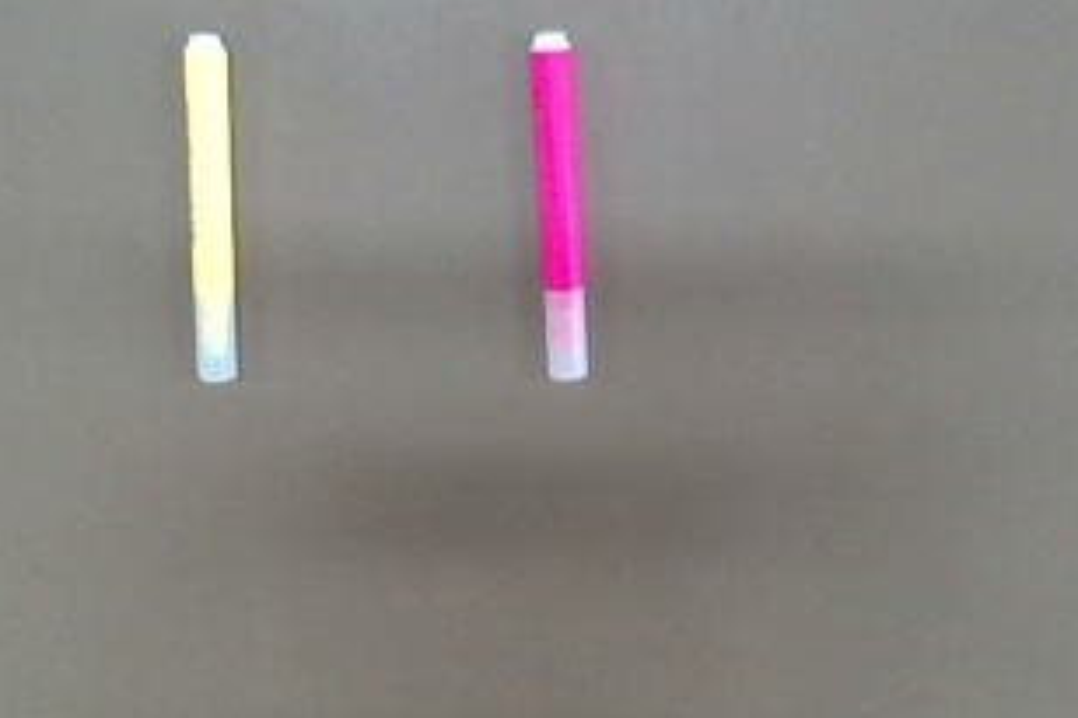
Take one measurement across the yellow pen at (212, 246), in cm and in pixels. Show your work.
Physical span: about 13.4 cm
Opposite edges: (206, 32), (217, 382)
Apparent span = sqrt((217 - 206)^2 + (382 - 32)^2) = 350 px
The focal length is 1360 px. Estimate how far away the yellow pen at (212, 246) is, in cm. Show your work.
Depth = focal length * physical span / apparent span = 1360 * 13.4 / 350 = 52.1 cm
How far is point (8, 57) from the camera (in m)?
0.514
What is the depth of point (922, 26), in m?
0.512
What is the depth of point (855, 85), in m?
0.516
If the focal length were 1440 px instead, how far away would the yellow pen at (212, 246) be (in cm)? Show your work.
Depth = focal length * physical span / apparent span = 1440 * 13.4 / 350 = 55.1 cm
